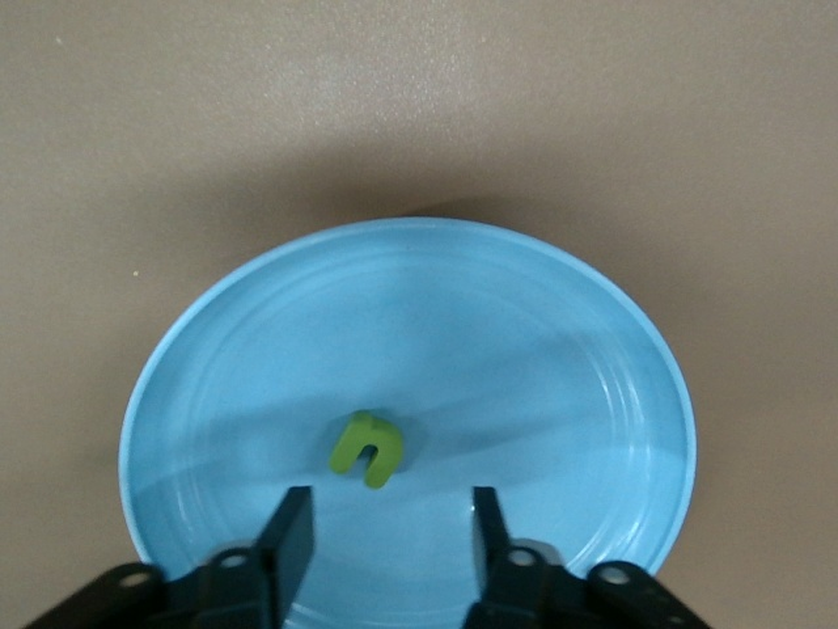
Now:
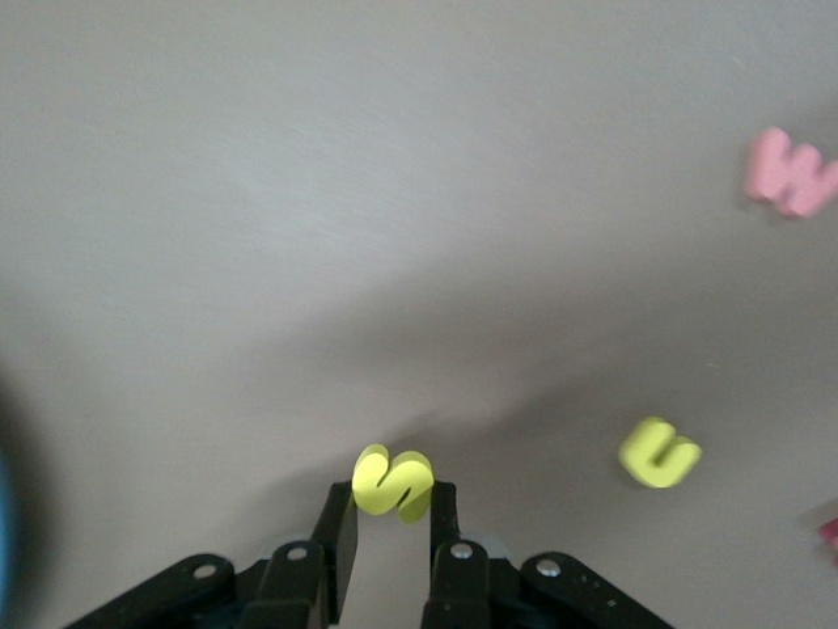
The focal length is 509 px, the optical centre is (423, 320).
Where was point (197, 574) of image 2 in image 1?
on the gripper
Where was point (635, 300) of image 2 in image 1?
out of view
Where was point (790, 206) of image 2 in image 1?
out of view
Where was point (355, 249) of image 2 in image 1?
out of view
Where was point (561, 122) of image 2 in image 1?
out of view
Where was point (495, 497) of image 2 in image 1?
out of view
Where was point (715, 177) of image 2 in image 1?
out of view
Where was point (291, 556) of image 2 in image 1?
on the gripper
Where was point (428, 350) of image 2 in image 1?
out of view
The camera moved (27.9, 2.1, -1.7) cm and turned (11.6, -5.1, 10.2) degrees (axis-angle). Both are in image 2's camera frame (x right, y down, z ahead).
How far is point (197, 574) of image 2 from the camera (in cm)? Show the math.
In image 1: it moves with the camera, so can't triangulate
Depth ~ 10.7 cm
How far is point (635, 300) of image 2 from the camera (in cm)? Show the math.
In image 1: out of view, so can't triangulate
Depth ~ 19.9 cm
